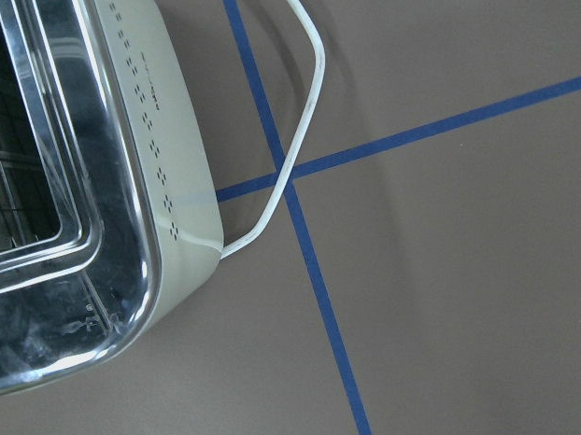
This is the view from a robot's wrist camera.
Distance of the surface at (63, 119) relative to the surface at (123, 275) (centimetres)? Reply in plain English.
Going straight from the surface at (123, 275) to the surface at (63, 119) covers 6.4 centimetres.
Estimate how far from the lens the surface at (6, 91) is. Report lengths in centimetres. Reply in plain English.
The distance from the camera to the surface at (6, 91) is 22.3 centimetres.
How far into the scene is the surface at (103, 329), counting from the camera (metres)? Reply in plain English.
The distance from the camera to the surface at (103, 329) is 0.168 metres.
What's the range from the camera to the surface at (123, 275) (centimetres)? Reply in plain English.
The z-distance from the camera to the surface at (123, 275) is 16.7 centimetres.
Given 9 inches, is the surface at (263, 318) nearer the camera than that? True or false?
False
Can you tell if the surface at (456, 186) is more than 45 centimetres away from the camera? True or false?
False
